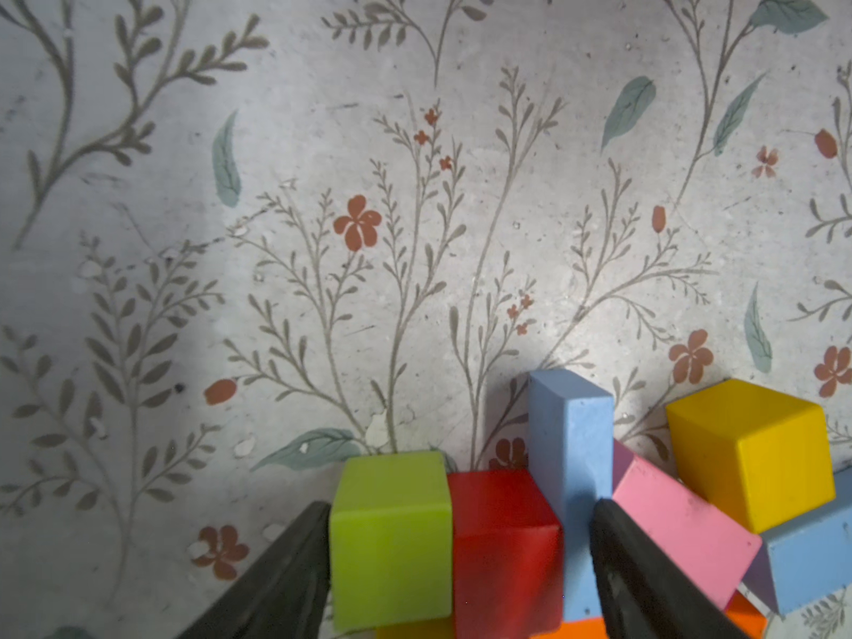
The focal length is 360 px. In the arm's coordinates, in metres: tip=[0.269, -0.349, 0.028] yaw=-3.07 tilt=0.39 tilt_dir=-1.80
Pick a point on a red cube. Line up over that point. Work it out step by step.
Red cube: pixel (502, 541)
Going straight down, the gripper lands at: (471, 518)
Offset right in the picture ≈ 0.007 m
Offset up in the picture ≈ -0.001 m
Picture right, in the arm's axes = (cos(yaw), sin(yaw)) = (cos(-3.07), sin(-3.07)) = (-0.997, -0.072)
Picture up, in the arm's axes = (-sin(yaw), cos(yaw)) = (0.072, -0.997)
Move = offset right · picture right + offset up · picture up = 0.007 · (-0.997, -0.072) + (-0.001) · (0.072, -0.997) = (-0.007, 0.000) m
Target = tip + move = (0.269, -0.349) + (-0.007, 0.000) = (0.262, -0.349) m
Distance to move = √((-0.007)² + 0.000²) = 0.007 m
Lined up to begin with (within 0.02 m)? 0.007 < 0.02, so yes
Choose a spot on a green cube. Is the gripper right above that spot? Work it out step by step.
Green cube: pixel (391, 536)
Going straight down, the gripper lands at: (471, 518)
Offset right in the picture ≈ -0.020 m
Offset up in the picture ≈ 0.004 m
Picture right, in the arm's axes = (cos(yaw), sin(yaw)) = (cos(-3.07), sin(-3.07)) = (-0.997, -0.072)
Picture up, in the arm's axes = (-sin(yaw), cos(yaw)) = (0.072, -0.997)
Move = offset right · picture right + offset up · picture up = -0.020 · (-0.997, -0.072) + 0.004 · (0.072, -0.997) = (0.020, -0.003) m
Target = tip + move = (0.269, -0.349) + (0.020, -0.003) = (0.289, -0.352) m
Distance to move = √(0.020² + (-0.003)²) = 0.02022 m
Lined up (within 0.02 m)? 0.02022 ≥ 0.02, so no
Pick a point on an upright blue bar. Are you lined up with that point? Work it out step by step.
Upright blue bar: pixel (571, 431)
Going straight down, the gripper lands at: (471, 518)
Offset right in the picture ≈ 0.026 m
Offset up in the picture ≈ 0.023 m
Picture right, in the arm's axes = (cos(yaw), sin(yaw)) = (cos(-3.07), sin(-3.07)) = (-0.997, -0.072)
Picture up, in the arm's axes = (-sin(yaw), cos(yaw)) = (0.072, -0.997)
Move = offset right · picture right + offset up · picture up = 0.026 · (-0.997, -0.072) + 0.023 · (0.072, -0.997) = (-0.024, -0.025) m
Target = tip + move = (0.269, -0.349) + (-0.024, -0.025) = (0.245, -0.374) m
Distance to move = √((-0.024)² + (-0.025)²) = 0.035 m
Lined up (within 0.02 m)? 0.035 ≥ 0.02, so no
